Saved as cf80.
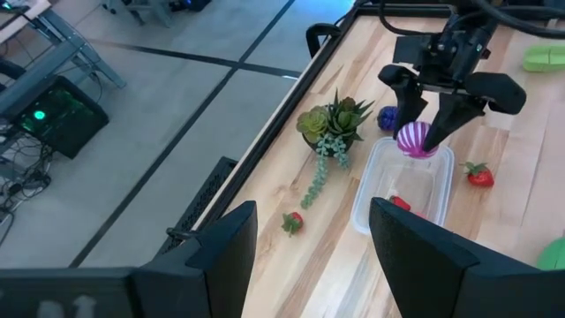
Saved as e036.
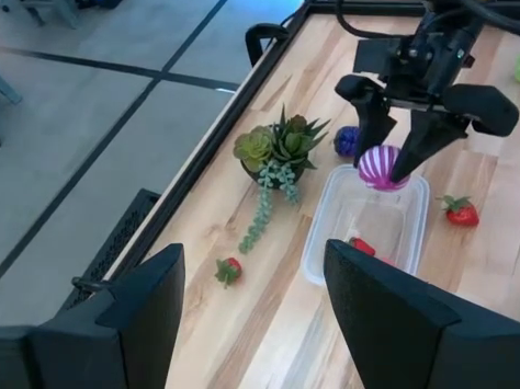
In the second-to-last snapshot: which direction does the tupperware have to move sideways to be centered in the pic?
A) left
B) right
A) left

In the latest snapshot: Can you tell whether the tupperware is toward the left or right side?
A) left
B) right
B) right

